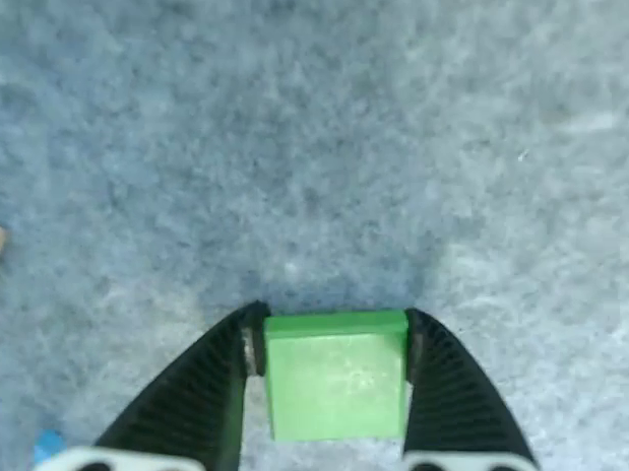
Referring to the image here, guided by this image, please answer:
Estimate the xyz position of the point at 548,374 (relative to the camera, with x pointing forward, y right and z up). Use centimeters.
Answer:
(12.6, 6.4, -3.8)

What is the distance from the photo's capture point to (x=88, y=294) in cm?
11.8

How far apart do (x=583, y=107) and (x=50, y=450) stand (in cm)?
16.4

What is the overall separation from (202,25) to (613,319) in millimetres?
123

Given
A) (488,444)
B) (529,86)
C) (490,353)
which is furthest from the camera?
(490,353)

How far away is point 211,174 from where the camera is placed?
10.7 centimetres

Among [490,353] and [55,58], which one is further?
[490,353]

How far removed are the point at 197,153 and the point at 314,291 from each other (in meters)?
0.044

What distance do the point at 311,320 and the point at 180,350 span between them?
1.58 inches

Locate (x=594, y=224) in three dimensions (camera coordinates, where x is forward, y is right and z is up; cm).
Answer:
(11.0, 6.8, 0.3)

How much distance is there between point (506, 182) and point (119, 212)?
0.301 feet

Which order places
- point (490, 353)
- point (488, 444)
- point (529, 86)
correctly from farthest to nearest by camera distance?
point (490, 353), point (529, 86), point (488, 444)

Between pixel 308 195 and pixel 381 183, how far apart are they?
17 millimetres

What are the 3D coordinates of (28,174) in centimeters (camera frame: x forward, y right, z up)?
(10.7, -6.6, 1.4)

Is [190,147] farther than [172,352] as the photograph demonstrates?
No

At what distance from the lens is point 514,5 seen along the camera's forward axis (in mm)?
93

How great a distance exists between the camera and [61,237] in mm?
113

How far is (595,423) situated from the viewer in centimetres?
13.2

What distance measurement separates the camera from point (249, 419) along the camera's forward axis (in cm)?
13.3

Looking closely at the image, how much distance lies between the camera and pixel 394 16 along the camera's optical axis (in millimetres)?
94

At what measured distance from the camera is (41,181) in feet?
0.354

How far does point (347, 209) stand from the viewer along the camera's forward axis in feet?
0.359

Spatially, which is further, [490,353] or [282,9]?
[490,353]
